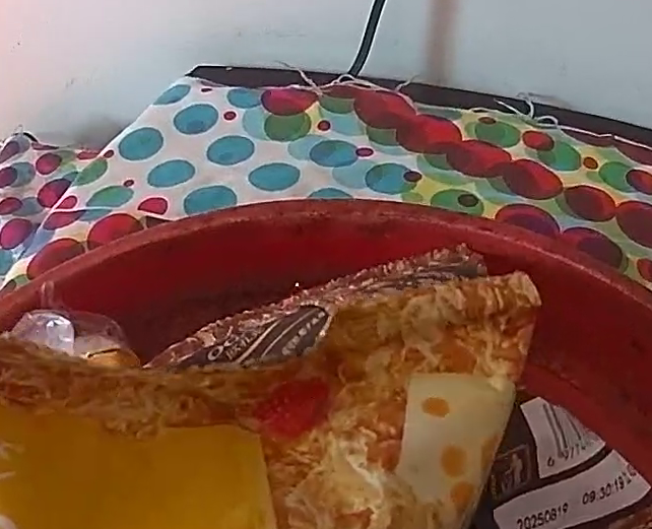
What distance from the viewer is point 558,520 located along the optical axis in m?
0.130

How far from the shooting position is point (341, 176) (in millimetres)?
299

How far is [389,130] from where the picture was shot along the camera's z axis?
324 mm

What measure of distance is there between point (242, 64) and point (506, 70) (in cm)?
16.8

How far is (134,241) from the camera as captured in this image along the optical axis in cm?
21.4

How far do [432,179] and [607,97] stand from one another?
0.140 meters

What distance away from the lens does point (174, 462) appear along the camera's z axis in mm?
85

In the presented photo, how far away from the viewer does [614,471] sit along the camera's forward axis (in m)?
0.135

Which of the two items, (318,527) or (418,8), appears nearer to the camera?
(318,527)

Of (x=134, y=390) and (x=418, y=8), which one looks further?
(x=418, y=8)

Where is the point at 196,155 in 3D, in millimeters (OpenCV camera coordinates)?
(-66, -58, 317)

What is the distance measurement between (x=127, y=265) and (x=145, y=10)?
248 millimetres

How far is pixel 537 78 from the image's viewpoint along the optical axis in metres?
0.348

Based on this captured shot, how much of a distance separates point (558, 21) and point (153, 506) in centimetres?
33.4

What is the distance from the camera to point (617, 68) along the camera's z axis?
12.78 inches

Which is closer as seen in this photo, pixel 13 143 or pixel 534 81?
pixel 534 81

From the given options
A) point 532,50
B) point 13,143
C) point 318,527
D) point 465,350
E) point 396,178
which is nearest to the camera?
point 318,527

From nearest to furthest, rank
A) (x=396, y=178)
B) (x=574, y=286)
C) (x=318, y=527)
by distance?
(x=318, y=527)
(x=574, y=286)
(x=396, y=178)

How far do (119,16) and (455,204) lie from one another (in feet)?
0.879

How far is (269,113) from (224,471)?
0.894 feet

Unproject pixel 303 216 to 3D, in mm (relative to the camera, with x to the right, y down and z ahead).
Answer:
(-8, -17, 222)

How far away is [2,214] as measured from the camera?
1.245 ft

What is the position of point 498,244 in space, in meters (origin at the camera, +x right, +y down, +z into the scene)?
(0.060, -0.008, 0.212)
